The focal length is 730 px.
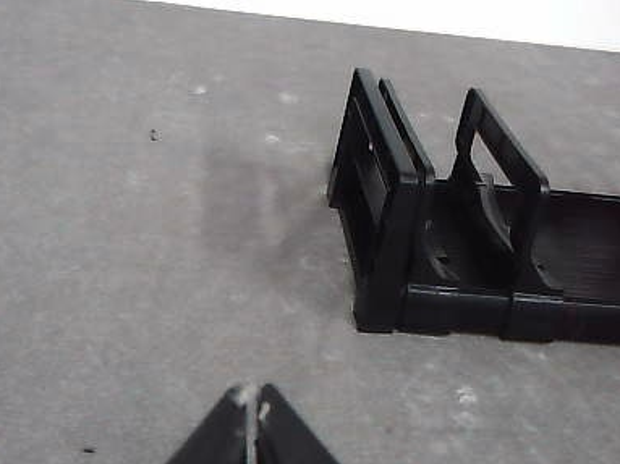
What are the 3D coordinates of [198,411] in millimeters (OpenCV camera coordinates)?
(-42, 68, 273)

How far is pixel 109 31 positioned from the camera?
1.988 feet

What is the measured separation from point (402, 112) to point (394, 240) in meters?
0.066

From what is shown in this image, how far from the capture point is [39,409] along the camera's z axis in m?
0.261

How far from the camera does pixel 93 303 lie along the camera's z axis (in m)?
0.314

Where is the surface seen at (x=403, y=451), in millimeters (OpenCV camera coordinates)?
(34, 81, 275)

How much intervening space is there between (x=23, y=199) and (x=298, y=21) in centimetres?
40.6

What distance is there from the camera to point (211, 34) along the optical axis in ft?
2.087

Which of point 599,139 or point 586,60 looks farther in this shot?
point 586,60

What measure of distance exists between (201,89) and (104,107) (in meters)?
0.080

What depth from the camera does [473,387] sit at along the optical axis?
0.313 metres

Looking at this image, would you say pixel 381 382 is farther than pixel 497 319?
No

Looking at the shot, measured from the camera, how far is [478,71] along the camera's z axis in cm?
65.7

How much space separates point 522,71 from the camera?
0.675 m

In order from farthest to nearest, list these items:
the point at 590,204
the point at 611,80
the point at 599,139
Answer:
1. the point at 611,80
2. the point at 599,139
3. the point at 590,204

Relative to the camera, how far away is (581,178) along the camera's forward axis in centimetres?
50.3

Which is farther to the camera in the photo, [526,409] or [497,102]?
[497,102]

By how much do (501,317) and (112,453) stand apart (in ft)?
0.597

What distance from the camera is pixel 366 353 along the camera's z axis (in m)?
0.318

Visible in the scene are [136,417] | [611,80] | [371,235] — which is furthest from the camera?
[611,80]

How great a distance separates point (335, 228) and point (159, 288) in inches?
4.37

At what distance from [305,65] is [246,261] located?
292mm

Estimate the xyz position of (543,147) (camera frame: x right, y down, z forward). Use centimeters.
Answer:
(16.5, -6.0, 53.9)
